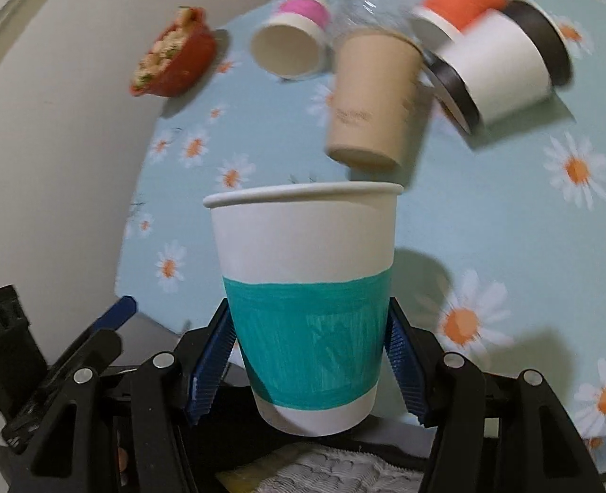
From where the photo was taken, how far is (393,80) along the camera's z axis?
15.3 centimetres

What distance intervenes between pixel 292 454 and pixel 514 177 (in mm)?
511

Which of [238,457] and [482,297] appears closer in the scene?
[482,297]

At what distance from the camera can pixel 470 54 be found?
0.120 meters

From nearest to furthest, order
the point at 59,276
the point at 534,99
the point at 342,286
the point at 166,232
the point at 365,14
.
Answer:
the point at 342,286, the point at 534,99, the point at 365,14, the point at 166,232, the point at 59,276

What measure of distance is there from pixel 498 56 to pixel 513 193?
0.087m

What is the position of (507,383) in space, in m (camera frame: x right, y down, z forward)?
(0.061, 0.042, 0.064)

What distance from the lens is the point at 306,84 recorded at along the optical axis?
0.260 metres

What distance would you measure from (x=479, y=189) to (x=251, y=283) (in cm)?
15.9

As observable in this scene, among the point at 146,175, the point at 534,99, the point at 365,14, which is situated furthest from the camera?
the point at 146,175

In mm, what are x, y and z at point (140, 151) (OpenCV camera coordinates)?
(-437, -248, 661)

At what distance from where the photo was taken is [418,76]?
0.531ft

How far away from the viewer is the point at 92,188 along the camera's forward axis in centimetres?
56.0

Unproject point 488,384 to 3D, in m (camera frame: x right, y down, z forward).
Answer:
(0.053, 0.041, 0.065)

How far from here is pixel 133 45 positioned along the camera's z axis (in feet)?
1.835

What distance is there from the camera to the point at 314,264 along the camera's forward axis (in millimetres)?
78

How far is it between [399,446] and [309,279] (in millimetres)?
630

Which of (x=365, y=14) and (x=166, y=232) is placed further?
(x=166, y=232)

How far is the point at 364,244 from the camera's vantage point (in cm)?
8.2

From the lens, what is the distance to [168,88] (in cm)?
36.8

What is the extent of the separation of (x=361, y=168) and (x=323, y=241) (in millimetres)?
141

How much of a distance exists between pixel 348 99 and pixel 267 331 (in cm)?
14.5

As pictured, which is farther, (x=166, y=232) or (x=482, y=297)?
(x=166, y=232)
